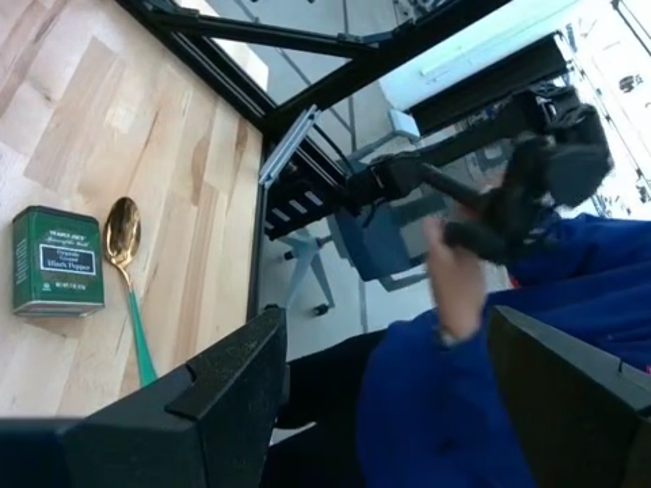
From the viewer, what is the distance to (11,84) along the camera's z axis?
41.1 cm

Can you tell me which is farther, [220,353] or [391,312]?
[391,312]

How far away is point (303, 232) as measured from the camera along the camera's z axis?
6.583ft

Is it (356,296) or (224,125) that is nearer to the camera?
(224,125)

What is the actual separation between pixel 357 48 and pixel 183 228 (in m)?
0.348

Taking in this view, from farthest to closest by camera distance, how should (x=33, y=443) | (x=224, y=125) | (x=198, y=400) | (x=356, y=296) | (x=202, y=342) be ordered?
(x=356, y=296) > (x=224, y=125) > (x=202, y=342) > (x=198, y=400) > (x=33, y=443)

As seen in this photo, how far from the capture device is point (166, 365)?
0.437 meters

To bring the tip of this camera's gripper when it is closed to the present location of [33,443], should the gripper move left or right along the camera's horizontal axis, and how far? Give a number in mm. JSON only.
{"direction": "left", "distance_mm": 40}

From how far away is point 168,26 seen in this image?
592 millimetres

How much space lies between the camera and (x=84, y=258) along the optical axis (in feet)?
1.227

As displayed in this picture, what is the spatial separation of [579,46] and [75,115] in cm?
468.0

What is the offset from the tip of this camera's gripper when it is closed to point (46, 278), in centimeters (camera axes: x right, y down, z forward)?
(-22.7, 0.6, 23.4)

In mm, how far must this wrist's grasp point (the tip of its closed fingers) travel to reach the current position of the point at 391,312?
2797

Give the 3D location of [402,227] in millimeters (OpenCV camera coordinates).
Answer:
(368, -81, 2083)

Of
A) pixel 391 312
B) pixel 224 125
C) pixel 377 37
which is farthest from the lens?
pixel 391 312

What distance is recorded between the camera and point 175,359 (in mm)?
448

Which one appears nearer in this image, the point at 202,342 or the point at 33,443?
the point at 33,443

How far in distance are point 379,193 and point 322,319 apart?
4.535ft

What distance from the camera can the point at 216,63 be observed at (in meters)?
0.674

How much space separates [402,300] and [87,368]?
2.792m

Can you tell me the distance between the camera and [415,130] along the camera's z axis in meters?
1.827

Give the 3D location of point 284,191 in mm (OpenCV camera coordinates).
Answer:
(-77, -99, 843)

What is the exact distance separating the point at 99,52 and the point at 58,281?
299 mm

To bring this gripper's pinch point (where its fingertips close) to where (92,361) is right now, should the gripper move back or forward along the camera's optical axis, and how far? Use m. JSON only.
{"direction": "forward", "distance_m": 0.271}

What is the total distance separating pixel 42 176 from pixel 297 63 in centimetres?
252.9

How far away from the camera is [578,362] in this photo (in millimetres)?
72

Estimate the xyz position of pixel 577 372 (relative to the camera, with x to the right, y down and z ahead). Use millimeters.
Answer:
(41, 21, 69)
